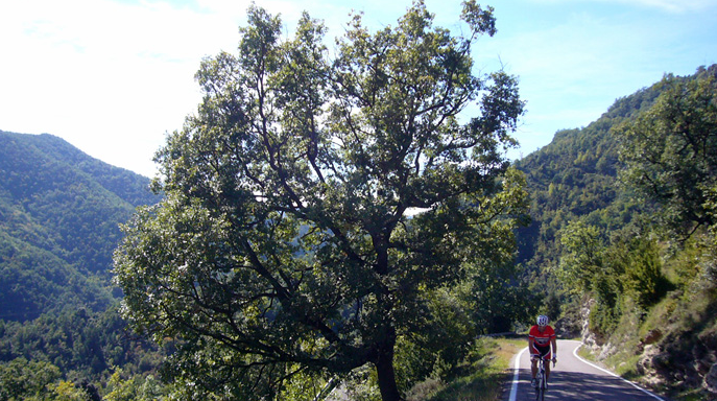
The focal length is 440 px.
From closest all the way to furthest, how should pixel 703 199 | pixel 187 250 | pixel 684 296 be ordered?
1. pixel 187 250
2. pixel 684 296
3. pixel 703 199

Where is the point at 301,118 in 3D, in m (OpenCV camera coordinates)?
(-1.82, -2.58, 13.93)

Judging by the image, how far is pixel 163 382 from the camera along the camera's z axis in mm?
11585

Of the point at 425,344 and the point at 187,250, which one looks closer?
the point at 187,250

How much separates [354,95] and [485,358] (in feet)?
54.8

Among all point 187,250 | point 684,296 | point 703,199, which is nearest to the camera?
point 187,250

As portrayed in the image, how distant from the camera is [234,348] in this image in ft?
39.3

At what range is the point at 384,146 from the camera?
13200 mm

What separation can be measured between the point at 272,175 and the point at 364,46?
5.07m

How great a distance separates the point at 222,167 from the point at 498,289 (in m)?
50.4

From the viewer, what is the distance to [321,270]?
13.1 meters

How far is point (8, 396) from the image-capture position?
5183 cm

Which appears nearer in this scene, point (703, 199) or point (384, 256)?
point (384, 256)

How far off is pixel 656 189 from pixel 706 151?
278 centimetres

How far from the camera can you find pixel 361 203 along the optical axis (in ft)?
39.8

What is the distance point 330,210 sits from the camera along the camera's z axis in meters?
12.3

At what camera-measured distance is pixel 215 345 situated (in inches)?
483

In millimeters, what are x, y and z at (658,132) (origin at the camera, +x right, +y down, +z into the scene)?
(15946, -3635, 23680)

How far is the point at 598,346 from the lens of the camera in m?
22.5

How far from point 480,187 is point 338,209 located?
472 cm

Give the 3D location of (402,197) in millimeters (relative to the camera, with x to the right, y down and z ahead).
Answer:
(1286, -74, 13010)

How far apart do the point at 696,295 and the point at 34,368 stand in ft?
262

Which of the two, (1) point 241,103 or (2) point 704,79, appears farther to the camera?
(2) point 704,79
